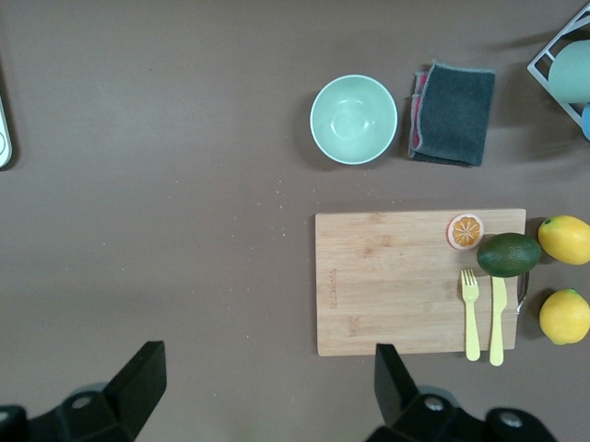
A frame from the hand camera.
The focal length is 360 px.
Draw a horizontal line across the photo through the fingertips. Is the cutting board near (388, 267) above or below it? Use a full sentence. In the photo, the cutting board near (388, 267) is above the fingertips.
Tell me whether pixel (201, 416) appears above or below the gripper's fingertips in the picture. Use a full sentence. Pixel (201, 416) appears below the gripper's fingertips in the picture.
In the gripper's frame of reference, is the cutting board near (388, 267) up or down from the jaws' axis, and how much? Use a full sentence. In the gripper's frame, the vertical correction needed to align with the cutting board near (388, 267) is 5.7 centimetres down.
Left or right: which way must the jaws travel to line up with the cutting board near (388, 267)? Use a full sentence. With respect to the fingers, the cutting board is located on the right.
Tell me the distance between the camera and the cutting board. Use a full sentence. The cutting board sits 56.1 centimetres from the camera.
